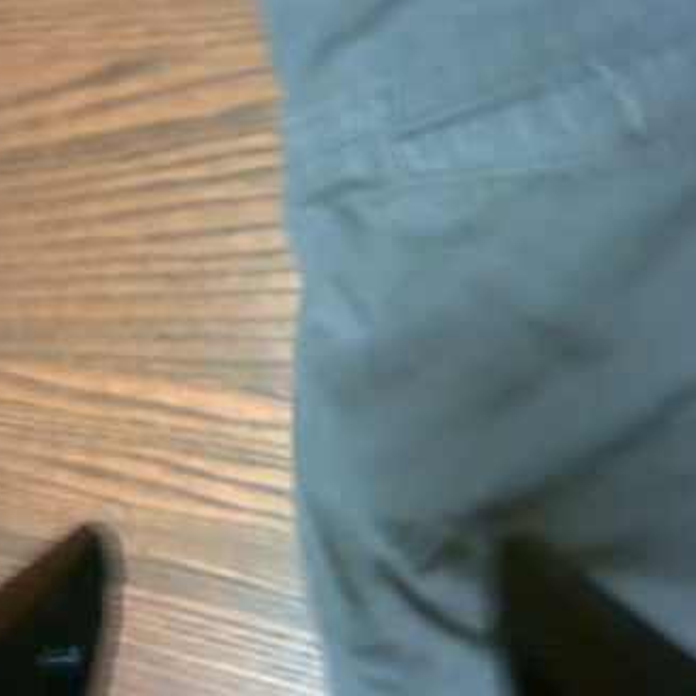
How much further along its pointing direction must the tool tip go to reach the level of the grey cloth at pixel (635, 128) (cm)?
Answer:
The grey cloth at pixel (635, 128) is 14.1 centimetres ahead.
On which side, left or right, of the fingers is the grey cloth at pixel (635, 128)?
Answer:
I'm going with right.
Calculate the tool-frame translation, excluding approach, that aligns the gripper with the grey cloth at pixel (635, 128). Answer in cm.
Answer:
To center the grey cloth at pixel (635, 128) on the tool axis, the gripper moves 10.0 centimetres to the right and 3.5 centimetres up.
